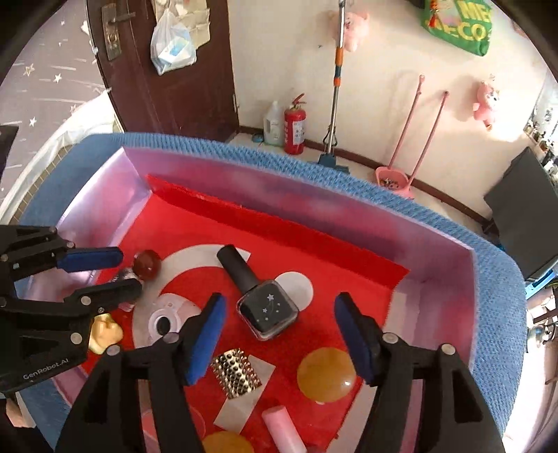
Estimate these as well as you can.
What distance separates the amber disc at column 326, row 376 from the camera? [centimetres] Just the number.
11.2

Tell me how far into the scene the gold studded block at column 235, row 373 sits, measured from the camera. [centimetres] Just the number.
11.1

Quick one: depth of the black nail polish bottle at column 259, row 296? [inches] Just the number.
5.4

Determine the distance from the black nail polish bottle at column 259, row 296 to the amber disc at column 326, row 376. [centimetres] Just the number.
6.9

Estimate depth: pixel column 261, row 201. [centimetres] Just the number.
15.1

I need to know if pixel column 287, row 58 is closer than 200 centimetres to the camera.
Yes.

